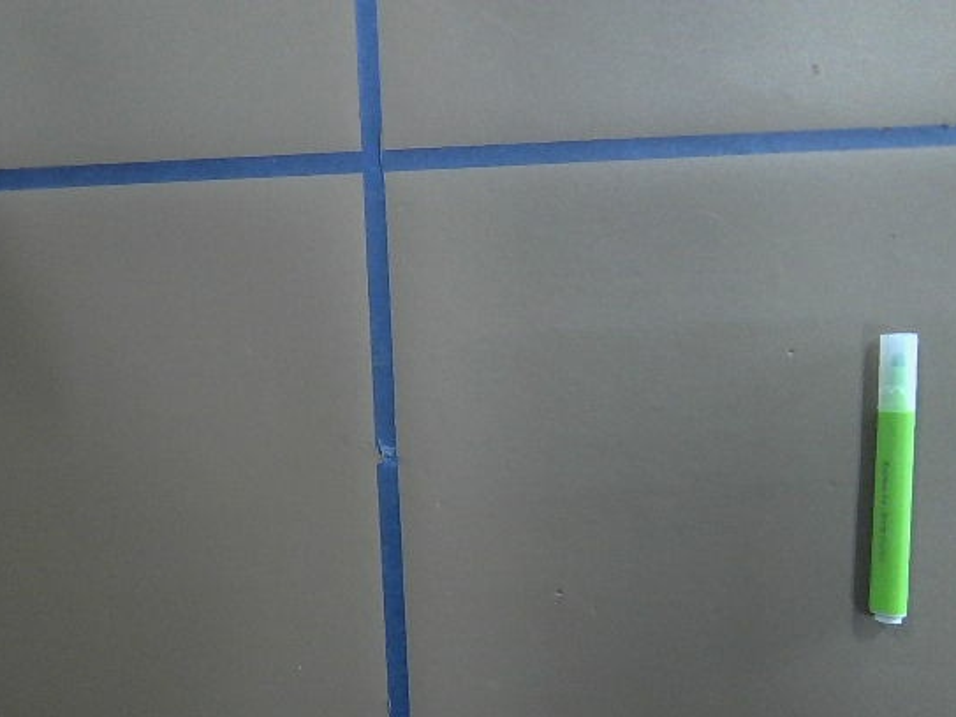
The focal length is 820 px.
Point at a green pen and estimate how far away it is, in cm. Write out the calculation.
Location: (897, 347)
Edges: (887, 624), (900, 334)
Apparent size = √((900 − 887)² + (624 − 334)²) = 290 px
Physical size ≈ 13.6 cm
Depth = focal length × physical size ÷ apparent size = 820 × 13.6 ÷ 290 = 38.5 cm
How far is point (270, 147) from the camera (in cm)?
37.8
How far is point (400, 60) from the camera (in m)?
0.377
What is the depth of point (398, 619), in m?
0.386
